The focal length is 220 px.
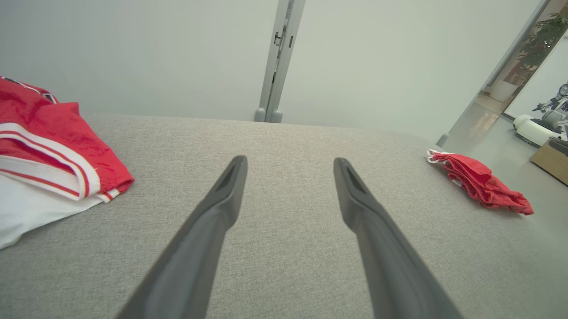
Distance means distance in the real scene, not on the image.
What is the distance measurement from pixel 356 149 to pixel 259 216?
0.284 metres

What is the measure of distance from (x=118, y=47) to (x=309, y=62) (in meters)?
0.573

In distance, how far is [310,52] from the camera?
0.735 m

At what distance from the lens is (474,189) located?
0.403 metres

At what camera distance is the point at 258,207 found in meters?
0.268

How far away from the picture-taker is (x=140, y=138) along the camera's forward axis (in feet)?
1.059

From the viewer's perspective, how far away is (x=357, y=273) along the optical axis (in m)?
0.235

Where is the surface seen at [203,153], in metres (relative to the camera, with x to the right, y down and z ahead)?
(-0.121, 0.002, 0.326)

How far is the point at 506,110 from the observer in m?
3.332

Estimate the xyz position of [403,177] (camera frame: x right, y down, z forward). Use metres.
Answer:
(0.230, 0.048, 0.411)

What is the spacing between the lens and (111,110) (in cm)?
67.3

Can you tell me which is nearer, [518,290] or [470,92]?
[518,290]

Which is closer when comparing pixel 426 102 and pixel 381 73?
pixel 381 73

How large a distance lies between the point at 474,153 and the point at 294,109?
1806 mm

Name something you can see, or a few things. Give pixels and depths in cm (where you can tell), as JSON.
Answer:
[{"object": "grey post", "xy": [277, 57], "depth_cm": 72.2}, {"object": "folded garment", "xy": [479, 181], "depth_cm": 39.7}, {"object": "cardboard box", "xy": [553, 160]}]

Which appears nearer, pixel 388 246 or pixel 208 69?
pixel 388 246

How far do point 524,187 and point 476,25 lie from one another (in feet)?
4.624

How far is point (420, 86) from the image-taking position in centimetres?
93.9
